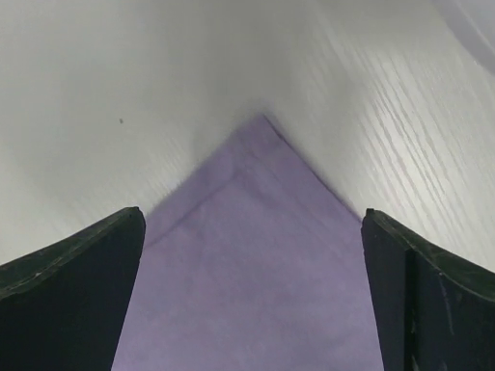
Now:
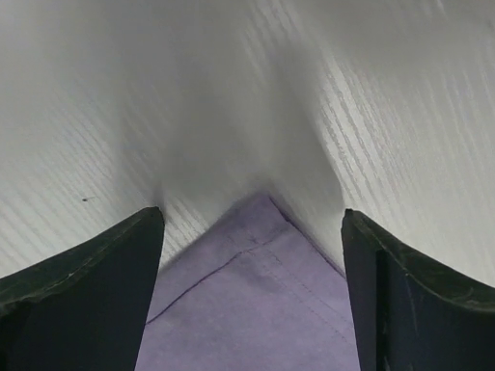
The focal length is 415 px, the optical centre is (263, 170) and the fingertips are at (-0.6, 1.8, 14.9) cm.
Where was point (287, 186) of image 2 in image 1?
[281, 108]
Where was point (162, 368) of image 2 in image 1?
[181, 280]
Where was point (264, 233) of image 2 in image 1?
[261, 148]
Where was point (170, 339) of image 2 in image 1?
[186, 251]
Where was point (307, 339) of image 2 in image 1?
[307, 260]
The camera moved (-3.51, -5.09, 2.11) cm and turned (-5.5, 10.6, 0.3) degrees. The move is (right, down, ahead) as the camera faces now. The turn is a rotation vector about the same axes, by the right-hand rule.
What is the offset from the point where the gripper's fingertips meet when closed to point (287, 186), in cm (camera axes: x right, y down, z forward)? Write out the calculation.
Match in image 1: (281, 108)
Lens distortion: small
Corrected for the turn = (281, 108) rotated by (5.5, -10.6, -0.3) degrees = (203, 66)
Shift in y = 66 - 186 = -120 px
Pixels from centre = 66 - 170 = -104 px
Depth = (focal length * move down - pixels from centre * move ahead) / shift = (415 * (-5.09) - (-104) * 2.11) / (-120) = (-2112.35 - (-219.44)) / (-120) = -1892.91 / (-120) = 15.8 cm
Right of the camera = (x - centre x) * depth / focal length = (287 - 263) * 15.8 / 415 = 0.9 cm
Down from the camera = (y - centre y) * depth / focal length = (186 - 170) * 15.8 / 415 = 0.6 cm
Offset = (right, down, depth) - fingertips = (0.9, 0.6, 15.8) - (-0.6, 1.8, 14.9) = (1.5, -1.2, 0.9) cm
Between the fingers? maybe
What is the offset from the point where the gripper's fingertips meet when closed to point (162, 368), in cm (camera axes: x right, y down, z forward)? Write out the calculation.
Match in image 1: (181, 280)
Lens distortion: small
Corrected for the turn = (181, 280) rotated by (5.5, -10.6, -0.3) degrees = (100, 244)
Shift in y = 244 - 368 = -124 px
Pixels from centre = 244 - 170 = 74 px
Depth = (focal length * move down - pixels from centre * move ahead) / shift = (415 * (-5.09) - 74 * 2.11) / (-124) = (-2112.35 - 156.14) / (-124) = -2268.49 / (-124) = 18.3 cm
Right of the camera = (x - centre x) * depth / focal length = (162 - 263) * 18.3 / 415 = -4.5 cm
Down from the camera = (y - centre y) * depth / focal length = (368 - 170) * 18.3 / 415 = 8.7 cm
Offset = (right, down, depth) - fingertips = (-4.5, 8.7, 18.3) - (-0.6, 1.8, 14.9) = (-3.9, 6.9, 3.4) cm
Between the fingers? no
